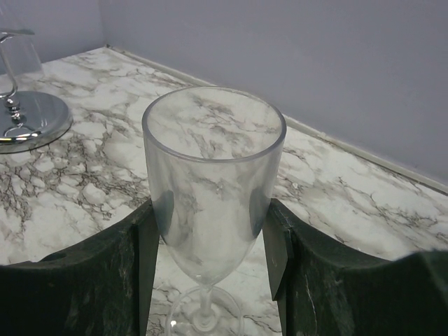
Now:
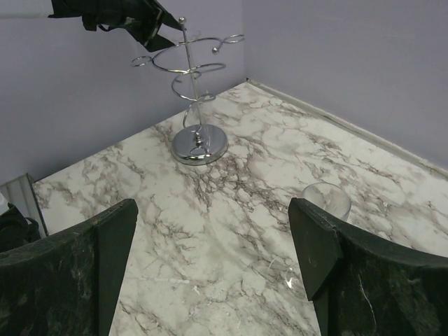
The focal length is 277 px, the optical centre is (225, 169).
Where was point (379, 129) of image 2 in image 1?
[272, 100]
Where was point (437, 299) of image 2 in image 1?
on the gripper
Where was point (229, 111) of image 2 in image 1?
[77, 79]
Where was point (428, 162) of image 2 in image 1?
[327, 134]
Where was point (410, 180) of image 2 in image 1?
[315, 155]
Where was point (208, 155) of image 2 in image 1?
[34, 134]
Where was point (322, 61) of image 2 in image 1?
[201, 15]
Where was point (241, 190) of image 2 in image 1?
[90, 185]
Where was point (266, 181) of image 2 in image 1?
[132, 170]
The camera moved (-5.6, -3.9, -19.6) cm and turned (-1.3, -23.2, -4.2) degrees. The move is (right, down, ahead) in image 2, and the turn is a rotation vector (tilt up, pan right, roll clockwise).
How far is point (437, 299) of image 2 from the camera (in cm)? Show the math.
Match in image 1: it moves with the camera, so can't triangulate
Depth by eye ≈ 5.2 cm
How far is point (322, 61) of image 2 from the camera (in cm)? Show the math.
Match in image 1: (201, 15)
Lens distortion: small
With the camera's turn undone = (201, 15) rotated by (1.3, 23.2, 4.2) degrees = (330, 0)
Shift in y = 0 − 61 = -61 px
Pixels from centre = 0 − 169 = -169 px
Depth = (focal length × move down − pixels from centre × move ahead) ÷ shift = (277 × (-3.9) − (-169) × (-19.6)) ÷ (-61) = (-1080.3 − 3312.4) ÷ (-61) = -4392.7 ÷ (-61) = 72.0 cm
